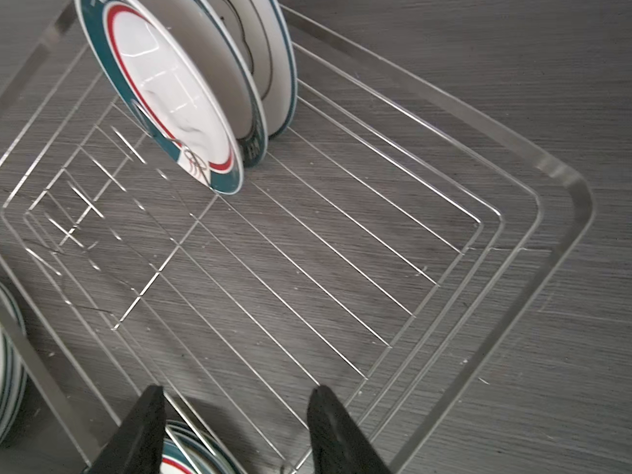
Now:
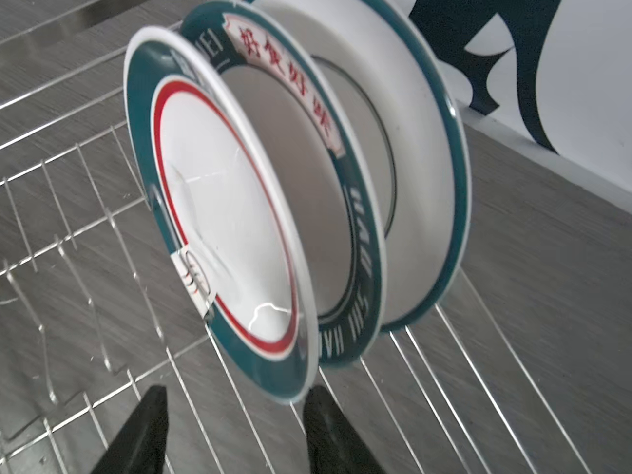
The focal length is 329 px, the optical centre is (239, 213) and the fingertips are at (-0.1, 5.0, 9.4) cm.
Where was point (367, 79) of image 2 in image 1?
out of view
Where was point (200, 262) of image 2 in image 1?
[194, 151]
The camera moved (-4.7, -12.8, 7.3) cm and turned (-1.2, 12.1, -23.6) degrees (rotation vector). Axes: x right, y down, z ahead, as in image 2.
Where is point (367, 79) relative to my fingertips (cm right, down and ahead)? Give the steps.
Same point in image 1: out of view, so can't triangulate
Estimated depth ≈ 13.0 cm
Right of the camera ≈ 5.1 cm
Down from the camera ≈ -5.0 cm
Offset = (right, down, depth) − fingertips = (5.1, -5.0, 13.0) − (-0.1, 5.0, 9.4) = (5.2, -10.0, 3.6) cm
Between the fingers? no
